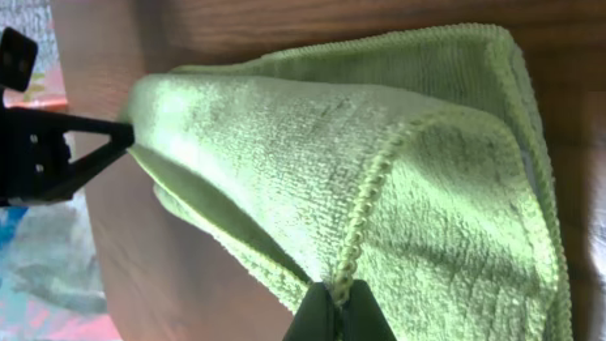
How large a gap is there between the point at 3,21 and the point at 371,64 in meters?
1.06

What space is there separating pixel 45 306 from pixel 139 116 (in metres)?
1.07

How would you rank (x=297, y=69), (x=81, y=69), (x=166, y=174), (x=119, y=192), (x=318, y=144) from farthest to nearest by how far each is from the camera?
1. (x=81, y=69)
2. (x=119, y=192)
3. (x=166, y=174)
4. (x=297, y=69)
5. (x=318, y=144)

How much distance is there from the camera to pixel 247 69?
226mm

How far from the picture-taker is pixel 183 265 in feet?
1.37

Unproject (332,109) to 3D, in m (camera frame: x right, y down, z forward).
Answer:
(0.009, -0.019, 0.127)

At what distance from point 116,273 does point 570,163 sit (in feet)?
2.55

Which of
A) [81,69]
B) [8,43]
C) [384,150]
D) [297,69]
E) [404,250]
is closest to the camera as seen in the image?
[384,150]

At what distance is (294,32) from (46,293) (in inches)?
47.74

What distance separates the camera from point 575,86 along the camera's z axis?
0.340 ft

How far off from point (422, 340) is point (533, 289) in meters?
0.05

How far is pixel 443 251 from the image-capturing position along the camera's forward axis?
13.4cm

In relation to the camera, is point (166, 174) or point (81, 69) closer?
point (166, 174)

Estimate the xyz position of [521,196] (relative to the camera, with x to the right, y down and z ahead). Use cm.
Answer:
(5.7, 0.7, 10.7)

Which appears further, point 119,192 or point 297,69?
point 119,192

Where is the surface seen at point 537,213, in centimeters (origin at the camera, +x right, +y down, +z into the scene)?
(6.1, 1.1, 10.6)

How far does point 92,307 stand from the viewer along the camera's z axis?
3.960 ft

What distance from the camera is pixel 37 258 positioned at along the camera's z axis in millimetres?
1120

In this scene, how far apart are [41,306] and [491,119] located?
1.31m

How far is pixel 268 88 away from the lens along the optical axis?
0.17 metres

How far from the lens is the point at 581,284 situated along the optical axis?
0.370ft

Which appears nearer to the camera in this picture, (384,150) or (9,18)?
(384,150)

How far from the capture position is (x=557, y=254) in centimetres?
10.7
